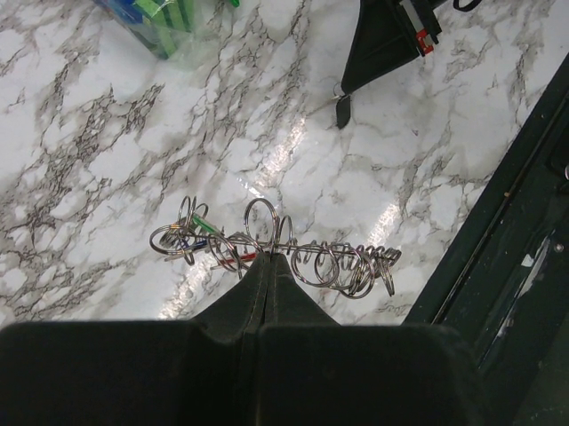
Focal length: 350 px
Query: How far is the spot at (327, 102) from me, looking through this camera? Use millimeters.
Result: 414 millimeters
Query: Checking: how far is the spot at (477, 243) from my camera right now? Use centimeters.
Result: 41.3 centimeters
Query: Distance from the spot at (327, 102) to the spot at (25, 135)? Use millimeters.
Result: 336 millimeters
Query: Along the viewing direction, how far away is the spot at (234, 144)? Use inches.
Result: 15.5 inches
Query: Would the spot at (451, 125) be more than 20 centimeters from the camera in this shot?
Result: yes
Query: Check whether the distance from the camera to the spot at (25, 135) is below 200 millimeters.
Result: no
